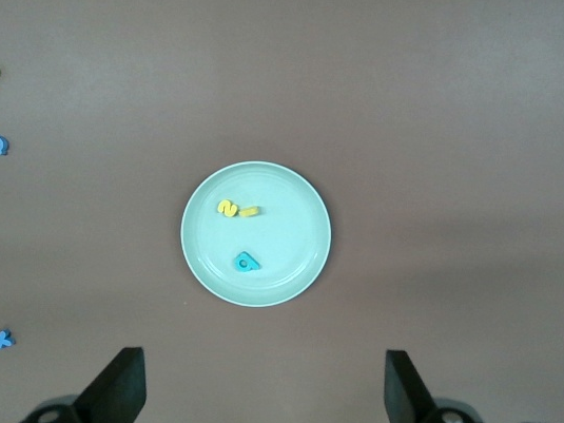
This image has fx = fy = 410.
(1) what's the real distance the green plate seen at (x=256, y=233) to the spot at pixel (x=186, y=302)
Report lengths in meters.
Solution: Approximately 0.146 m.
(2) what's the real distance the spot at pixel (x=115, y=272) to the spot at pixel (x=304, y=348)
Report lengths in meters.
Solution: Approximately 0.293 m.
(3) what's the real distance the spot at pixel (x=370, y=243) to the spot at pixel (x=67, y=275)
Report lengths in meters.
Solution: Approximately 0.431 m.
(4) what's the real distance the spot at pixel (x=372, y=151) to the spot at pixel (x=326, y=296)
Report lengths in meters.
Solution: Approximately 0.215 m.
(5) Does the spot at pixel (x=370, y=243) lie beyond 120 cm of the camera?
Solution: no
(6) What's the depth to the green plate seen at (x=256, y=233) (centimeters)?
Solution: Roughly 56.4 cm.
